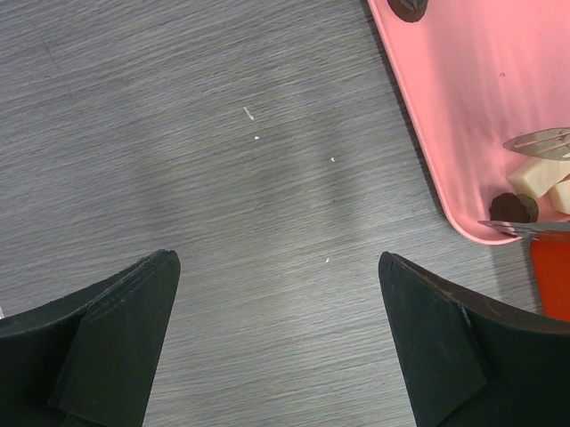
Which direction, left or right, aligns the end effector with the chocolate @ 408,13?
right

to reach the pink tray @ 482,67 do the jaws go right? Answer yes or no.
yes

What forward distance along the gripper's axis separates the fingertips from the pink tray?
around 13.7 cm

how much further forward from the jaw tips to the chocolate @ 408,13
around 15.6 cm

